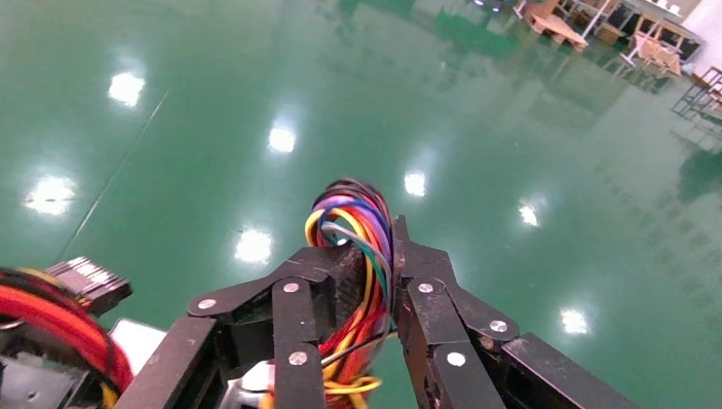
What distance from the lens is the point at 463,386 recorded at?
0.272 feet

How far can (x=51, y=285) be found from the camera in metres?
0.19

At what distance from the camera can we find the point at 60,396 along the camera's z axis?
21.3cm

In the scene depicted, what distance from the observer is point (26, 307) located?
174 mm

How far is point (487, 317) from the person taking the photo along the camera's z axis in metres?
0.11

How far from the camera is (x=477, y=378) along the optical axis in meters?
0.09

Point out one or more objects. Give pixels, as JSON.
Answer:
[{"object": "coloured wires", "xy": [354, 230]}]
